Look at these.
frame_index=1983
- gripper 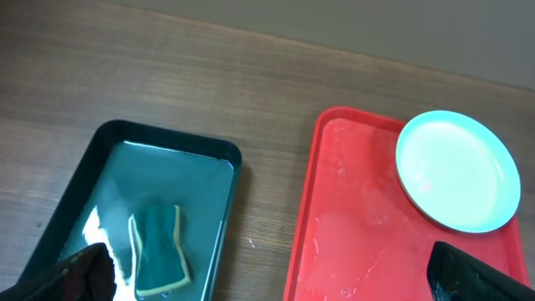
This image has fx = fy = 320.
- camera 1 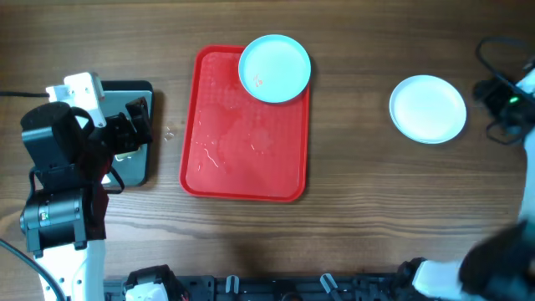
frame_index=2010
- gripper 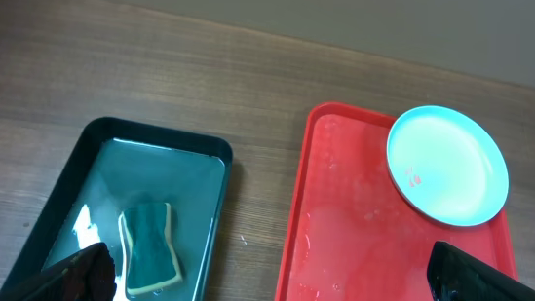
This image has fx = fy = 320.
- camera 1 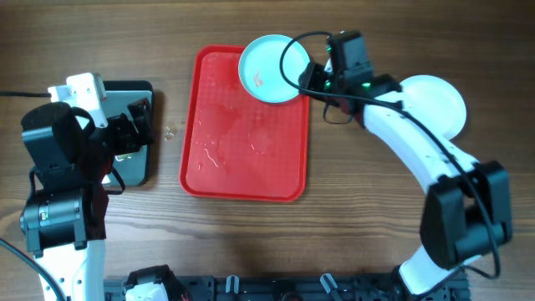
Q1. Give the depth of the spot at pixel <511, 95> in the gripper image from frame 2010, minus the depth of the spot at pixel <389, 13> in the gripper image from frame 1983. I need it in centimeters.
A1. 7.6cm

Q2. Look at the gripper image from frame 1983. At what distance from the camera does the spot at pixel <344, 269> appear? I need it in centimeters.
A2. roughly 38.2cm

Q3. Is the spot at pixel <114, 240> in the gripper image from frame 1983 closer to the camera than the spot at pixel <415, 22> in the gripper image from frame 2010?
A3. yes

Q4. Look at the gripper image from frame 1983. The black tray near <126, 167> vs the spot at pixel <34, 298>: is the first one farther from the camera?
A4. yes

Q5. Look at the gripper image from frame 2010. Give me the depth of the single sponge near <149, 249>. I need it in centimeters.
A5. roughly 33.9cm

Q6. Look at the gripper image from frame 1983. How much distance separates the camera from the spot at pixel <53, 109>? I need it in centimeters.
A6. roughly 44.7cm

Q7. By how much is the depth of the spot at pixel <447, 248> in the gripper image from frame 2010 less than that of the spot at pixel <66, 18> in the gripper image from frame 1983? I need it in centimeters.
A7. 45.1cm

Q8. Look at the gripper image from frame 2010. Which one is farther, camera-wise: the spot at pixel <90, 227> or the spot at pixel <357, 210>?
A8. the spot at pixel <357, 210>

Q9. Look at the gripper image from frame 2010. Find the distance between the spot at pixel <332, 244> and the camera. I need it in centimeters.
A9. roughly 39.5cm

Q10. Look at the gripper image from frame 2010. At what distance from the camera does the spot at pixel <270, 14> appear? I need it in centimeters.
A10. roughly 54.0cm

